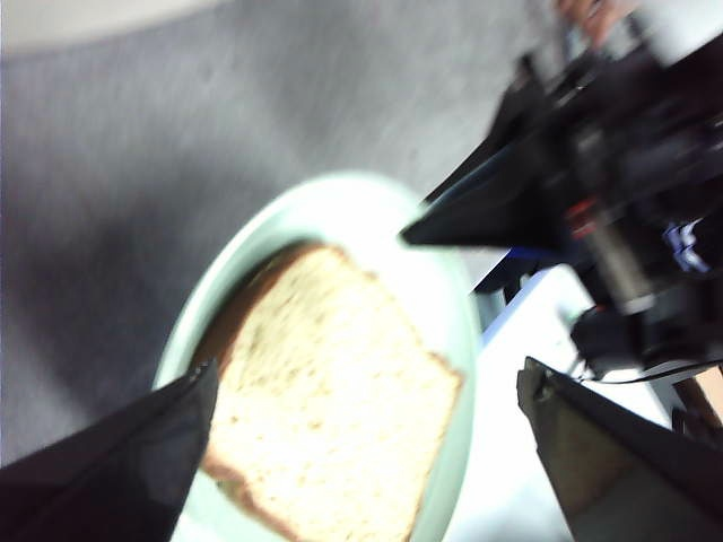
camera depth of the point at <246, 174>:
354mm.
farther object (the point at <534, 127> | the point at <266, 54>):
The point at <266, 54>.
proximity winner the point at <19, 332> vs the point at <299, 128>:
The point at <19, 332>.
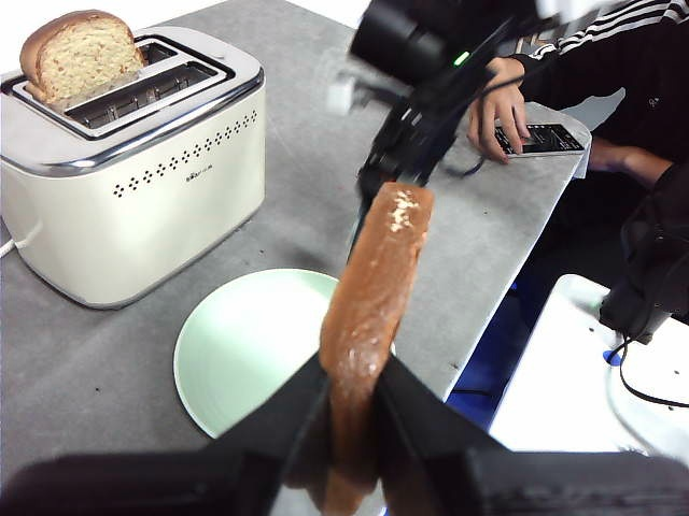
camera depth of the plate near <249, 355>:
452mm.
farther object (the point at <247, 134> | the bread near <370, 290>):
The point at <247, 134>.
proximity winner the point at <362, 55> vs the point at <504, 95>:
The point at <362, 55>.
